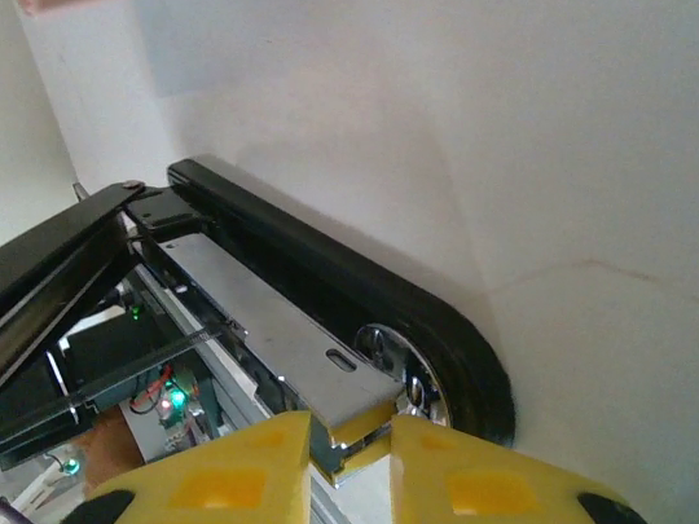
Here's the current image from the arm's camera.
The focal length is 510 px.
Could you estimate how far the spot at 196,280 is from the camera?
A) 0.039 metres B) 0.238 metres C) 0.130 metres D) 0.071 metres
C
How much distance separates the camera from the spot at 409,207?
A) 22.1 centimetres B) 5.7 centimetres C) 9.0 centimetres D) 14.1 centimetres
C
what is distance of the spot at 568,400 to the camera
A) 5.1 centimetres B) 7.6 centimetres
B
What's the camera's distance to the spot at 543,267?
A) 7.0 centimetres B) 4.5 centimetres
A
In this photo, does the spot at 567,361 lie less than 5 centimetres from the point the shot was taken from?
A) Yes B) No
B
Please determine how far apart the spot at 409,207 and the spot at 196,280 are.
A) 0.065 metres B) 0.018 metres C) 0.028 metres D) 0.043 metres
A
